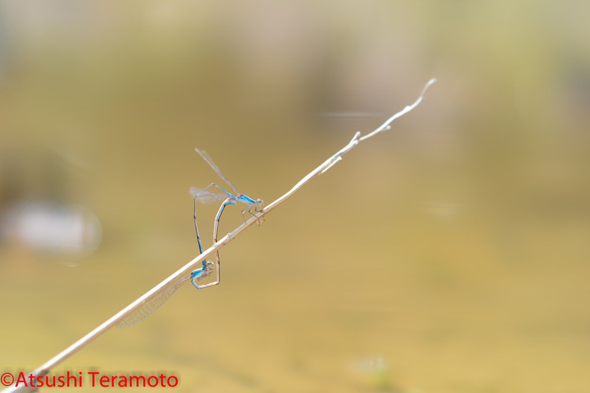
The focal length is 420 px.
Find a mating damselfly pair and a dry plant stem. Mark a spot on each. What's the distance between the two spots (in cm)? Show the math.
Mating damselfly pair: at (207, 264), depth ≈ 10.5 cm
Dry plant stem: at (218, 244), depth ≈ 10.2 cm
Gap in the image plane ≈ 0.7 cm
Depth gap = 10.5 - 10.2 = 0.3 cm
Distance = √(gap in the image plane² + depth gap²) = √(0.7² + 0.3²) = 0.8 cm
